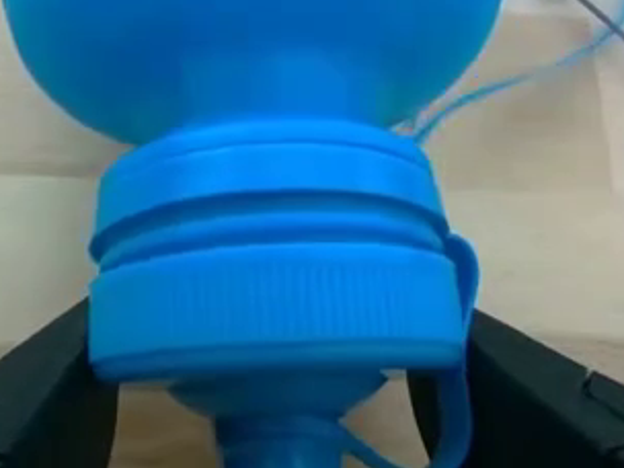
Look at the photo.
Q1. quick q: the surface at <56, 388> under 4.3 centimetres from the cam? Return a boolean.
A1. False

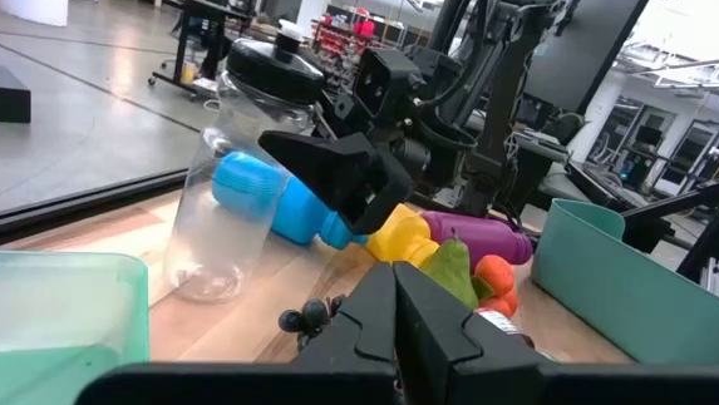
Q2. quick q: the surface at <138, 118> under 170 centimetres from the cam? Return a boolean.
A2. False

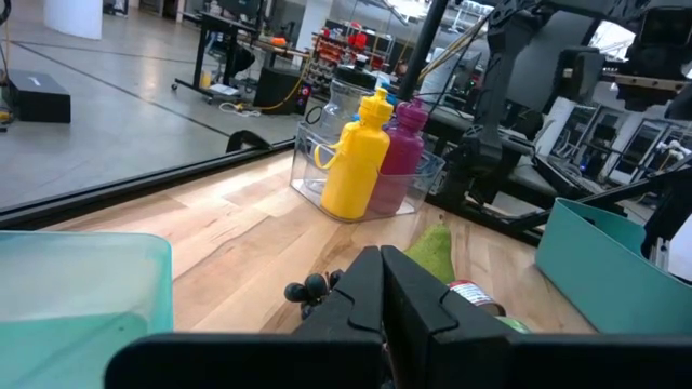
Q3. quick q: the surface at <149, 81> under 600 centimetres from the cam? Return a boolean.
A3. True

